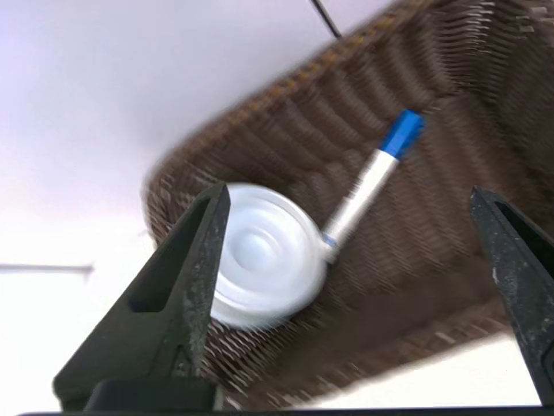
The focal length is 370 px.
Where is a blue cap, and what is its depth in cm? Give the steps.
Pixel: (403, 134)
Edges: (391, 154), (416, 113)
Size in pixels = √((416 − 391)² + (154 − 113)²) = 48 px
Physical size ≈ 4.1 cm
Depth = focal length × physical size ÷ size in pixels = 370 × 4.1 ÷ 48 = 31.6 cm
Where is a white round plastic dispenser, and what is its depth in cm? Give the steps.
Pixel: (272, 262)
Edges: (263, 328), (281, 194)
Size in pixels = √((281 − 263)² + (328 − 194)²) = 135 px
Physical size ≈ 10.8 cm
Depth = focal length × physical size ÷ size in pixels = 370 × 10.8 ÷ 135 = 29.6 cm
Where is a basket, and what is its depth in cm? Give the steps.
Pixel: (536, 133)
Edges: (342, 39), (467, 342)
Size in pixels = √((467 − 342)² + (342 − 39)²) = 328 px
Physical size ≈ 20.1 cm
Depth = focal length × physical size ÷ size in pixels = 370 × 20.1 ÷ 328 = 22.7 cm
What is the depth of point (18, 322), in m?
0.389
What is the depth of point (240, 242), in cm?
29.5
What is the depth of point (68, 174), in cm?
29.8
